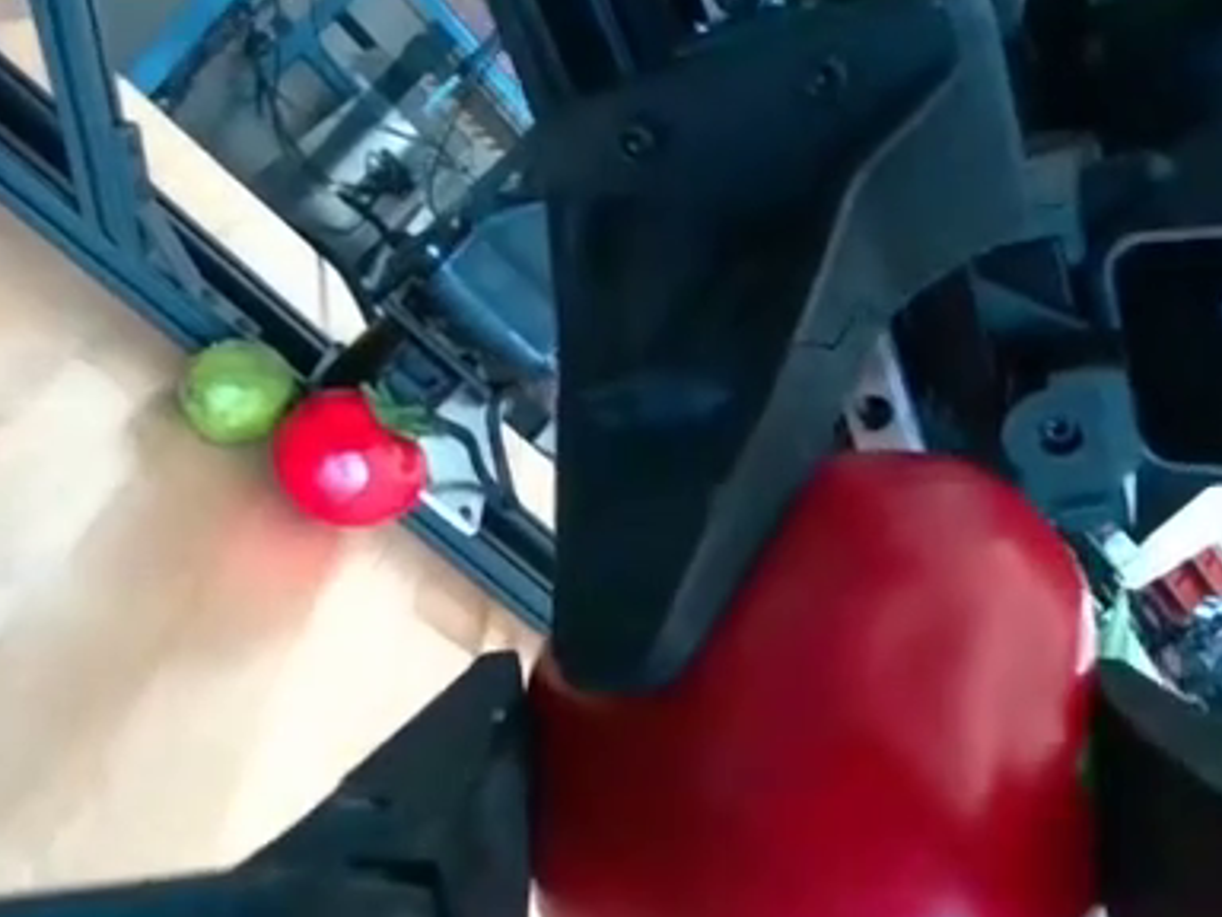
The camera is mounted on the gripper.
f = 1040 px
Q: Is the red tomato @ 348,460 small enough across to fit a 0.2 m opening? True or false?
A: True
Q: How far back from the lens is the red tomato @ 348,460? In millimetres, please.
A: ~493 mm
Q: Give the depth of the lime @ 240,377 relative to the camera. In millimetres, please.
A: ~480 mm
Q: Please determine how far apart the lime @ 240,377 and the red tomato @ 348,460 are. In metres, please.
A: ~0.061 m
